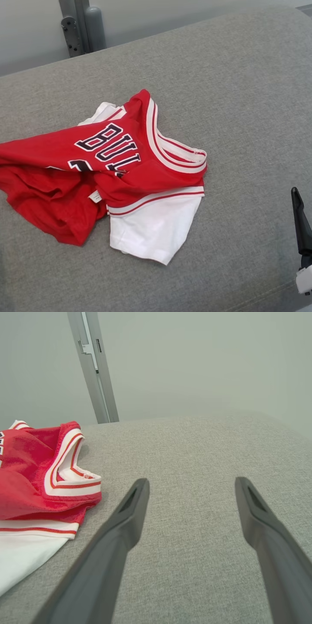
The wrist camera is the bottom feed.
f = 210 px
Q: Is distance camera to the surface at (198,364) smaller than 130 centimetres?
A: yes
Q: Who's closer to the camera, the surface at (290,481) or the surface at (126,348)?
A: the surface at (290,481)
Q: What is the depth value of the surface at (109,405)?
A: 76.3 centimetres
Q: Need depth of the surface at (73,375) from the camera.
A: 68.9 centimetres
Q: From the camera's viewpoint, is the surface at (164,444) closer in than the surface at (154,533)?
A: no
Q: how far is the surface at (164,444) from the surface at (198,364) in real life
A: 46.7 centimetres
